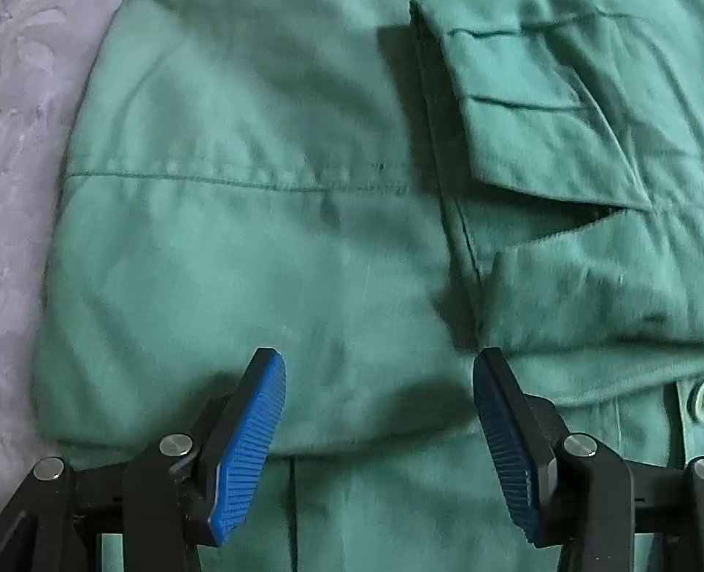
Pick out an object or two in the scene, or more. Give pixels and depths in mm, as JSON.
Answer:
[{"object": "green cotton work jacket", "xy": [302, 197], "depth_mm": 133}]

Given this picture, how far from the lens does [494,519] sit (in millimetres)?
112

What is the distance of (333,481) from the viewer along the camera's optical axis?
0.12 meters

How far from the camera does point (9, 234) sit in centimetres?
16.0

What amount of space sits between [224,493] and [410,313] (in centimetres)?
7.1

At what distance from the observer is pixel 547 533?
0.210 feet

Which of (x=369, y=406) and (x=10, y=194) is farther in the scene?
(x=10, y=194)

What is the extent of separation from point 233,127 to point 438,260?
0.08 meters

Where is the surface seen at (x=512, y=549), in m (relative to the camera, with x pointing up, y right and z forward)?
(-0.080, 0.046, 0.112)

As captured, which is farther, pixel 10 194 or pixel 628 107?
pixel 10 194

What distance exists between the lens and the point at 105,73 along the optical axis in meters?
0.16

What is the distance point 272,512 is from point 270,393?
51 millimetres

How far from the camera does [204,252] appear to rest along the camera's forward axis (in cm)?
13.4

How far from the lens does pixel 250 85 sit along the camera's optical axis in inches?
5.82

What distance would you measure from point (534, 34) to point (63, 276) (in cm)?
17.7

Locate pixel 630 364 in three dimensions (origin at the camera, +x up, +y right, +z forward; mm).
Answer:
(-23, 75, 105)

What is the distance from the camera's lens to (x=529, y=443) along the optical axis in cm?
7.5
